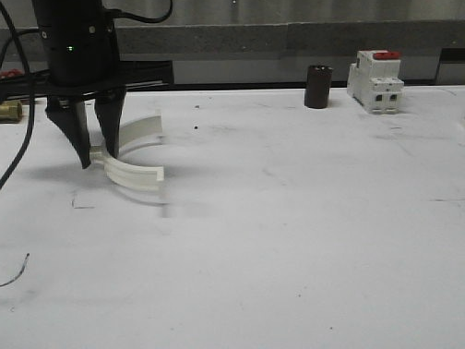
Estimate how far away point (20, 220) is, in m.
0.388
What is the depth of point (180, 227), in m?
0.377
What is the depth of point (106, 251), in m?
0.352
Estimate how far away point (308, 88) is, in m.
0.583
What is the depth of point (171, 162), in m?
0.473
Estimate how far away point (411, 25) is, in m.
0.621
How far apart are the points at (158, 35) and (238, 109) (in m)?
0.149
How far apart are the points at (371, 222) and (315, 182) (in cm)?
6.8
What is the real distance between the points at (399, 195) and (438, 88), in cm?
32.9
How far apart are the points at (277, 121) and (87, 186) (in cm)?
25.4
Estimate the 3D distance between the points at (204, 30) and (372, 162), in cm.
27.7
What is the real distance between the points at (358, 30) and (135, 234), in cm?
44.0
